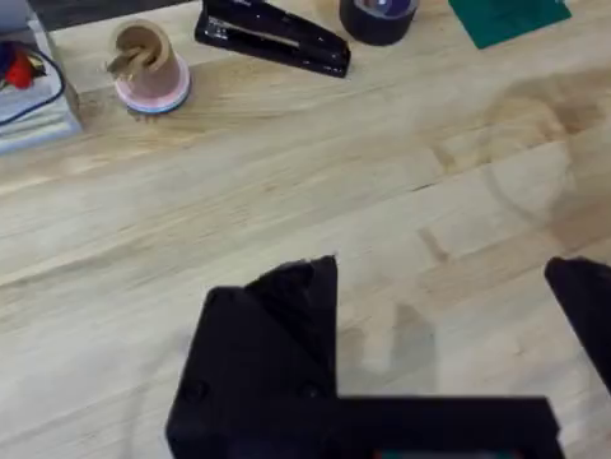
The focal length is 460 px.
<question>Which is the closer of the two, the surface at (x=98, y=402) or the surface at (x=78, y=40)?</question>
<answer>surface at (x=98, y=402)</answer>
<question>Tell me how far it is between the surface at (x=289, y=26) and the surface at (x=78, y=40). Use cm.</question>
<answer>24.3</answer>
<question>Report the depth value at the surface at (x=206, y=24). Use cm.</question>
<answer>55.3</answer>
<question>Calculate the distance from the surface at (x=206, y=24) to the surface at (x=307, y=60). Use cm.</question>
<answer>12.3</answer>
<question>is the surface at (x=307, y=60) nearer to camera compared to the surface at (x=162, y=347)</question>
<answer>No</answer>
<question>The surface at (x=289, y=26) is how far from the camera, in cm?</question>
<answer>52.6</answer>
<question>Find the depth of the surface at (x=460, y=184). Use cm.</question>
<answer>53.8</answer>
